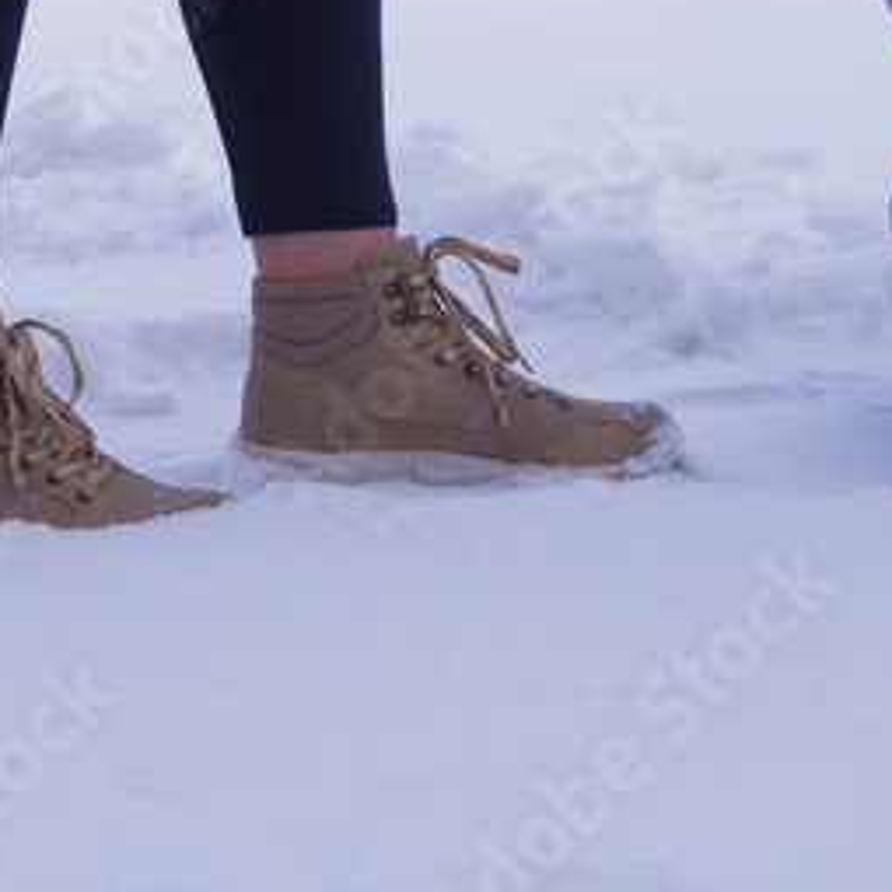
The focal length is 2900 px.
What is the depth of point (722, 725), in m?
1.35
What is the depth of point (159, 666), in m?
1.43
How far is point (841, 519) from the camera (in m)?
1.58
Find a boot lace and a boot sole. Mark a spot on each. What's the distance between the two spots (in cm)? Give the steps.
Boot lace: pixel (463, 320), depth ~ 175.9 cm
Boot sole: pixel (425, 466), depth ~ 172.9 cm
Gap in the image plane ~ 9.0 cm
Depth gap = 175.9 - 172.9 = 3.0 cm
Distance = sqrt(gap in the image plane**2 + depth gap**2) = sqrt(9.0**2 + 3.0**2) = 9.5 cm
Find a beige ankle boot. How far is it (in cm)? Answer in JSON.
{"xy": [421, 383], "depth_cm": 172.0}
